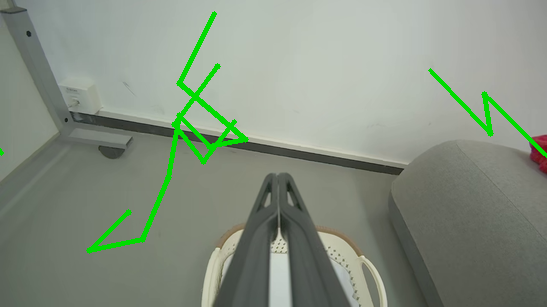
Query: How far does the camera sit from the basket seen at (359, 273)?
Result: The camera depth at the basket seen at (359, 273) is 0.415 m.
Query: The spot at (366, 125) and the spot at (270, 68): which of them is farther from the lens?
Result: Of the two, the spot at (366, 125) and the spot at (270, 68), the farther is the spot at (366, 125).
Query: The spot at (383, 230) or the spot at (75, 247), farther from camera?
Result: Of the spot at (383, 230) and the spot at (75, 247), the camera is farther from the spot at (383, 230).
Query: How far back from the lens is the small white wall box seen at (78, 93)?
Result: Relative to the camera, the small white wall box seen at (78, 93) sits at a depth of 0.607 m.
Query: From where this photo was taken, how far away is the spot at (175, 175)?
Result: The spot at (175, 175) has a depth from the camera of 0.646 m.
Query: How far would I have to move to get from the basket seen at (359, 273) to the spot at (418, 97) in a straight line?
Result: The real-world distance between the basket seen at (359, 273) and the spot at (418, 97) is approximately 0.589 m.
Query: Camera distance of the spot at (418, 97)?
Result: From the look of it, the spot at (418, 97) is 0.667 m from the camera.
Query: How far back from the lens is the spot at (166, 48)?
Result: The range from the camera to the spot at (166, 48) is 0.574 m.
